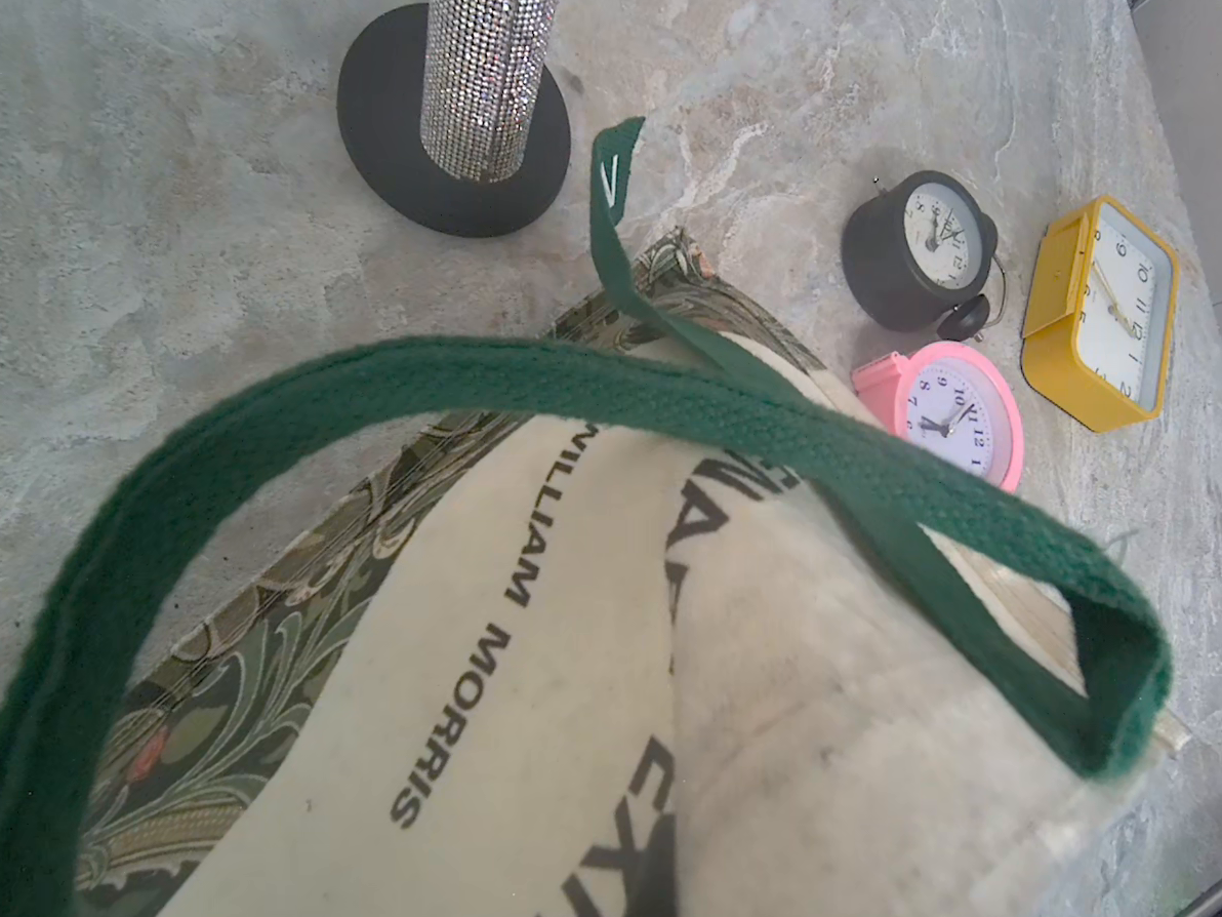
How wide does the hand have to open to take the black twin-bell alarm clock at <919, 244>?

It's about 10.2 cm across.

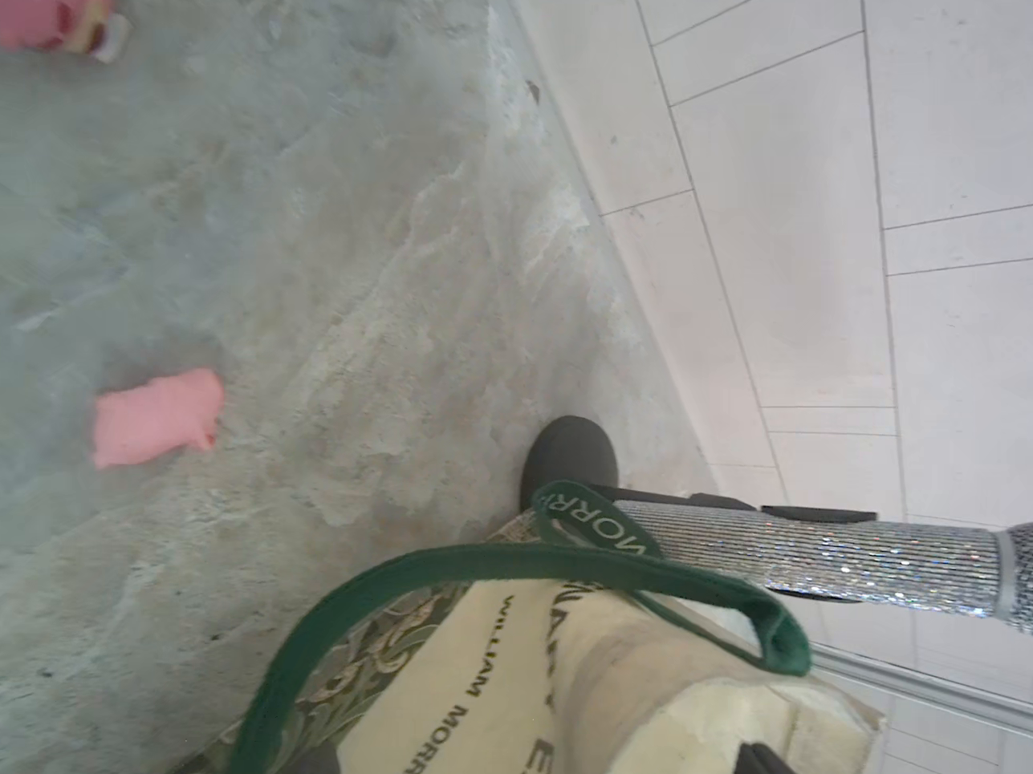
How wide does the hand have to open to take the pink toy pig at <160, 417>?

It's about 2.6 cm across.

